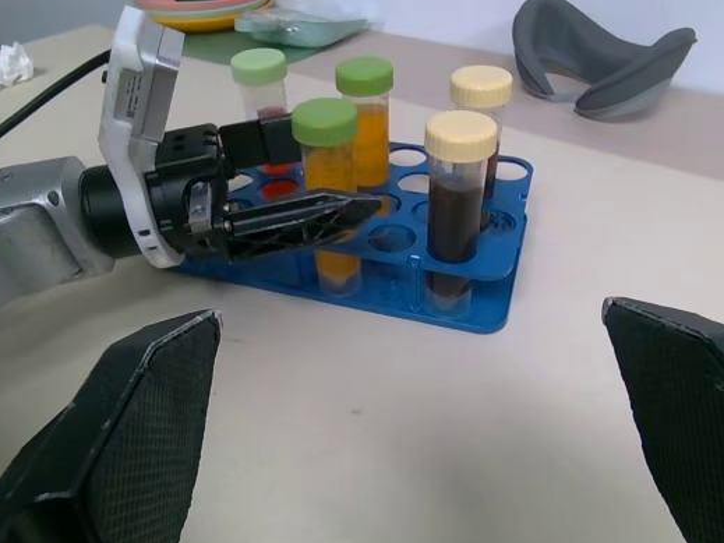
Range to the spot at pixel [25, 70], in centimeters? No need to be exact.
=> Roughly 71 centimeters.
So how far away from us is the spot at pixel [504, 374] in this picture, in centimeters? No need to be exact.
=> Roughly 29 centimeters.
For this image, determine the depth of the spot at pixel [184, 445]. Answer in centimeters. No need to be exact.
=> Roughly 8 centimeters.
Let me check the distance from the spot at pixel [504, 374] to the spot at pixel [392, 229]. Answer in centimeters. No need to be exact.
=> Roughly 11 centimeters.
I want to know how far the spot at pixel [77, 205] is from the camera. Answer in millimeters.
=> Roughly 266 millimeters.
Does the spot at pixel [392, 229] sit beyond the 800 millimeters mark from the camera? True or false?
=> False.
